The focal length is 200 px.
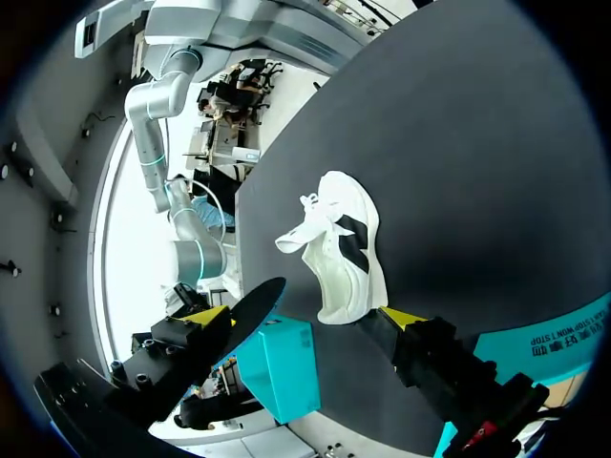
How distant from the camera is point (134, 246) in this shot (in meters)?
2.27

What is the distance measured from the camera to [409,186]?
298 mm

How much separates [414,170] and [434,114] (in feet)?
0.36

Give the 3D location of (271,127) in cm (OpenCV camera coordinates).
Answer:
(-48.6, -161.7, 273.5)

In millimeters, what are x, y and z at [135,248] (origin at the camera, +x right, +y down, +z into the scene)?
(-2565, 224, 2273)

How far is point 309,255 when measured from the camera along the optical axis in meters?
0.34

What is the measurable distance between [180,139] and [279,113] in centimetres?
199.8

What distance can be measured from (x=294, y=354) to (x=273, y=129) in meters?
2.94

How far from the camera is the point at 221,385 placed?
7.121ft

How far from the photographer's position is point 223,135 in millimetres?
2990

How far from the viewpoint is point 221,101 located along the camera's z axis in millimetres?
2527

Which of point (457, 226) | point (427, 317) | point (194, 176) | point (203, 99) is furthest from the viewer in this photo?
point (203, 99)

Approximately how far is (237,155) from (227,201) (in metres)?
1.36

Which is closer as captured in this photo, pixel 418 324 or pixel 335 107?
pixel 418 324

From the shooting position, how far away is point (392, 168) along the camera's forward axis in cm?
32.3

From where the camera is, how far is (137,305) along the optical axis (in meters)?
2.09

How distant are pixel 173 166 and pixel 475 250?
3.83 m

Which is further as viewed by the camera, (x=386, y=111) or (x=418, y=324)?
(x=386, y=111)

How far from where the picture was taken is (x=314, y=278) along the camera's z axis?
0.50m

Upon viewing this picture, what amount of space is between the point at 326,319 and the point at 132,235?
10.977 ft

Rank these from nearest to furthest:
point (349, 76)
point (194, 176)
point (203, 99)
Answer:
point (349, 76) < point (194, 176) < point (203, 99)

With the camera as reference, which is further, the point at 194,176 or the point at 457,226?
the point at 194,176

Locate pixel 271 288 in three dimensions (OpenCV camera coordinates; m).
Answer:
(-0.043, 0.073, 0.261)
